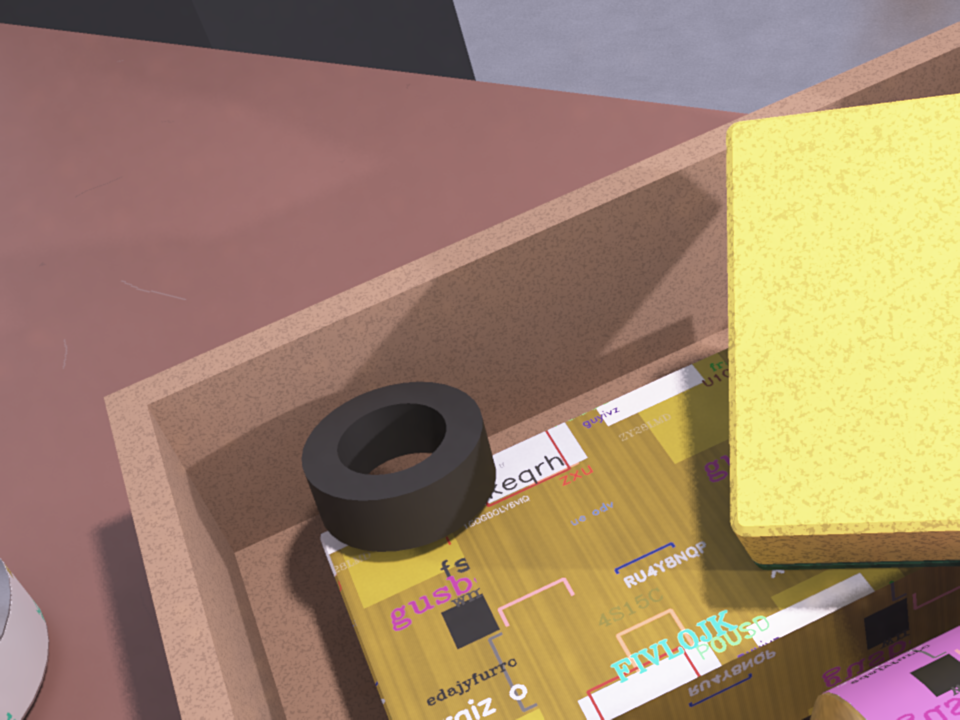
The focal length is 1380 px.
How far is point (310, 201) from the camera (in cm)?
59.2
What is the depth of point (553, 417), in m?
0.46
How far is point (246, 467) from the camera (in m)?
0.43
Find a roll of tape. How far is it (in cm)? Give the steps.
Pixel: (409, 493)
Opposite edges: (313, 496), (487, 437)
Size in pixels = √((487 - 313)² + (496 - 437)²) = 184 px
Real size ≈ 5.1 cm
Distance from the camera = focal length · real size / size in pixels = 1380 · 5.1 / 184 = 38.2 cm
